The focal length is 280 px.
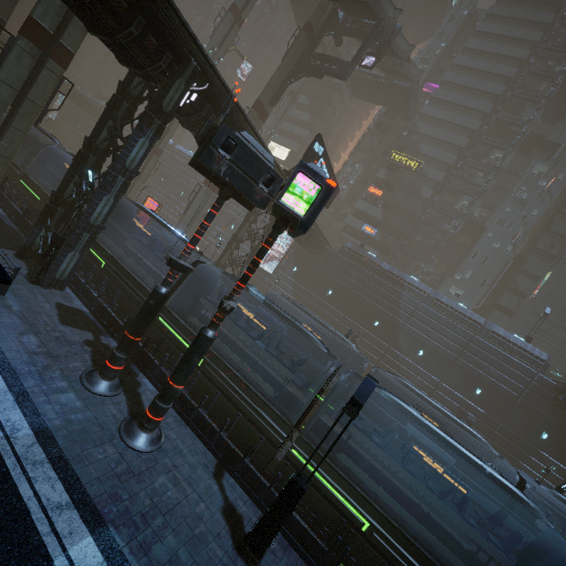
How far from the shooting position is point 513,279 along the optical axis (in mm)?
40781

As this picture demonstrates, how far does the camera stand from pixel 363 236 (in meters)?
45.2

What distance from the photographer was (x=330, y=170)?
21281mm

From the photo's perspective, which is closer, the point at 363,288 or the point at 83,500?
the point at 83,500

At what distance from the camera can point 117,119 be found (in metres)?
12.7

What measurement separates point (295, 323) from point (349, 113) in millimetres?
63694

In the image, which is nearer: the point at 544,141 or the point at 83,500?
the point at 83,500

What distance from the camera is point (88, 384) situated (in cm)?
925

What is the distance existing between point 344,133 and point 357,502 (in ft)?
228

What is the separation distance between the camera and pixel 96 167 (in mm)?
13953

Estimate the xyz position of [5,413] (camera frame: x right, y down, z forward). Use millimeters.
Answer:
(-6846, 3221, 6988)

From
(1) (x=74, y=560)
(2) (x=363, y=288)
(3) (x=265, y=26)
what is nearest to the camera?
(1) (x=74, y=560)

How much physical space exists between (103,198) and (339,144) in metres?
62.9

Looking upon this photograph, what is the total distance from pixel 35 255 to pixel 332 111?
5853cm

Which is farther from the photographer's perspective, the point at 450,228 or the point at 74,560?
the point at 450,228

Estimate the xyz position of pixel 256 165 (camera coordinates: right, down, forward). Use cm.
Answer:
(-84, -375, 906)

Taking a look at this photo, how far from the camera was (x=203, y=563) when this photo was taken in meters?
6.66

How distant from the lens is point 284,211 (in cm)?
758

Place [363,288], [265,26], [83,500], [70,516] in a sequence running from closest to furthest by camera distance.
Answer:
1. [70,516]
2. [83,500]
3. [363,288]
4. [265,26]

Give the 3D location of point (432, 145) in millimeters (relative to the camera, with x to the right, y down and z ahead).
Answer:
(23257, -21336, 43906)

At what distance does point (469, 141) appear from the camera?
146 ft

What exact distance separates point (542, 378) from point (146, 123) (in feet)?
123

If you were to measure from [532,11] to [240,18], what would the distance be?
144 feet
